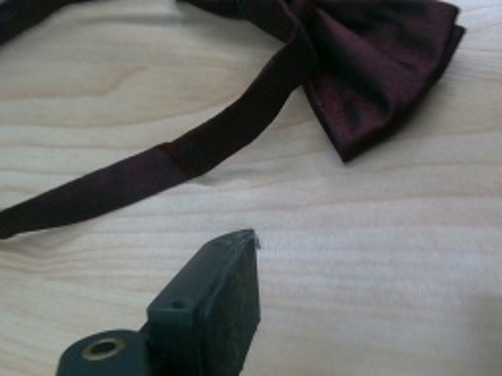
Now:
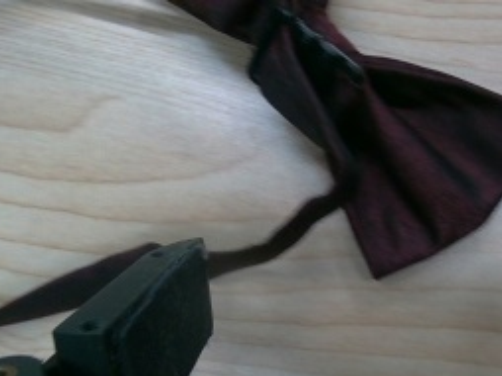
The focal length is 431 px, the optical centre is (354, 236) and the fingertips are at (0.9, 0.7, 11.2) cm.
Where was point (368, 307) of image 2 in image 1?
[340, 188]
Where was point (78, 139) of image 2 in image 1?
[112, 98]
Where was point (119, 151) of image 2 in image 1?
[142, 101]
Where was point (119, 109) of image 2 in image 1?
[145, 75]
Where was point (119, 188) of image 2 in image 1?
[139, 126]
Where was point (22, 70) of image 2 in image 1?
[78, 60]
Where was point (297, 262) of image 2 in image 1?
[278, 160]
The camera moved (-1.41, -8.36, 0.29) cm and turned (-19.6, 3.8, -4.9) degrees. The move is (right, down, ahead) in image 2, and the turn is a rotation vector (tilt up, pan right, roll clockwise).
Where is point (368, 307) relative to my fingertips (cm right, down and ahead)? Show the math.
Same point in image 1: (340, 188)
Lens distortion: small
Without the rotation = (340, 188) rotated by (19.6, -3.8, 4.9) degrees = (319, 23)
Parallax in y = 23 − 307 = -284 px
Pixels from centre = 23 − 236 = -213 px
Depth = (focal length × move down − pixels from centre × move ahead) ÷ parallax = (431 × (-8.36) − (-213) × 0.29) ÷ (-284) = (-3603.16 − (-61.77)) ÷ (-284) = -3541.39 ÷ (-284) = 12.5 cm
Right of the camera = (x − centre x) × depth ÷ focal length = (368 − 354) × 12.5 ÷ 431 = 0.4 cm
Down from the camera = (y − centre y) × depth ÷ focal length = (307 − 236) × 12.5 ÷ 431 = 2.1 cm
Offset = (right, down, depth) − fingertips = (0.4, 2.1, 12.5) − (0.9, 0.7, 11.2) = (-0.5, 1.4, 1.3) cm
Between the fingers? maybe
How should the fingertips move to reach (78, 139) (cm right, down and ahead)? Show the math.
Same point in image 1: (112, 98)
Lens distortion: small
Without the rotation = (112, 98) rotated by (19.6, -3.8, 4.9) degrees = (38, -135)
Parallax in y = -135 − 139 = -274 px
Pixels from centre = -135 − 236 = -371 px
Depth = (focal length × move down − pixels from centre × move ahead) ÷ parallax = (431 × (-8.36) − (-371) × 0.29) ÷ (-274) = (-3603.16 − (-107.59)) ÷ (-274) = -3495.57 ÷ (-274) = 12.8 cm
Right of the camera = (x − centre x) × depth ÷ focal length = (78 − 354) × 12.8 ÷ 431 = -8.2 cm
Down from the camera = (y − centre y) × depth ÷ focal length = (139 − 236) × 12.8 ÷ 431 = -2.9 cm
Offset = (right, down, depth) − fingertips = (-8.2, -2.9, 12.8) − (0.9, 0.7, 11.2) = (-9.1, -3.6, 1.6) cm
Between the fingers? no
